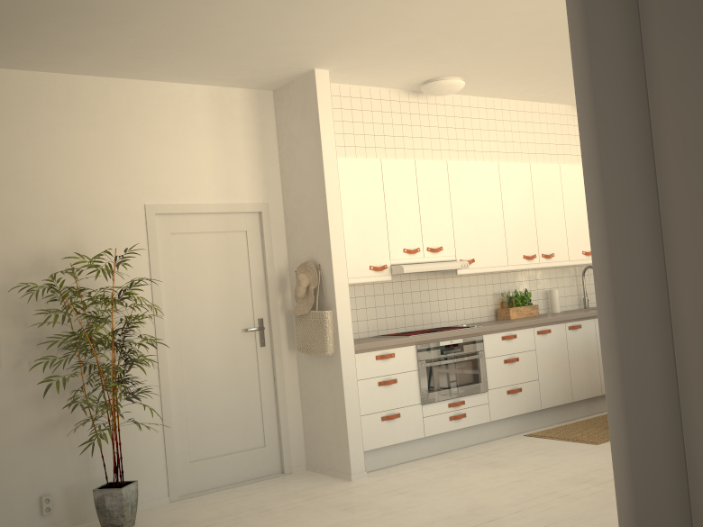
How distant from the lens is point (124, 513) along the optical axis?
4.81 meters

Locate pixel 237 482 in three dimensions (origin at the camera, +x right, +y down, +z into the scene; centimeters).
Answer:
(-82, 157, 575)

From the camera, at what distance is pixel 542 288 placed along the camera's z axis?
7654mm

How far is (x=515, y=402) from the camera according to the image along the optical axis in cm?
656

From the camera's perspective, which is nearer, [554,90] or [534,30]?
[534,30]

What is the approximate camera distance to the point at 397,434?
586 centimetres

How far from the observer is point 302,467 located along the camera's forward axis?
6.02m

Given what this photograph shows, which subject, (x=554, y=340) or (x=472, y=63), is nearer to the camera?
(x=472, y=63)

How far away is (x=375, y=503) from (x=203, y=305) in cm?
187

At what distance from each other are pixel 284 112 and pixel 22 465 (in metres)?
3.01

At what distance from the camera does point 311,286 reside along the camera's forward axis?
224 inches

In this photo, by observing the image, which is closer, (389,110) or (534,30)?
(534,30)

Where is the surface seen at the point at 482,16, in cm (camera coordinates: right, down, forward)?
(80, -150, 484)

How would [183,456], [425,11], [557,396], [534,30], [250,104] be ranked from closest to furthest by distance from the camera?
1. [425,11]
2. [534,30]
3. [183,456]
4. [250,104]
5. [557,396]

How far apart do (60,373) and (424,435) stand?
2.62 metres

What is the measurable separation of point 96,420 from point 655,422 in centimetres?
470

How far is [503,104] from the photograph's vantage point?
709 centimetres

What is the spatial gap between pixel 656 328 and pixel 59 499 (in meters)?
5.12

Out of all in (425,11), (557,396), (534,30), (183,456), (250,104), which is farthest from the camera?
(557,396)

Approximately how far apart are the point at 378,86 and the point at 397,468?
115 inches

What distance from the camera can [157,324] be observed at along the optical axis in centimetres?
548

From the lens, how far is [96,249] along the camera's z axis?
5301 millimetres

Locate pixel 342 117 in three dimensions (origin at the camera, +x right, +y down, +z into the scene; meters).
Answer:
(-0.06, -1.11, 6.10)
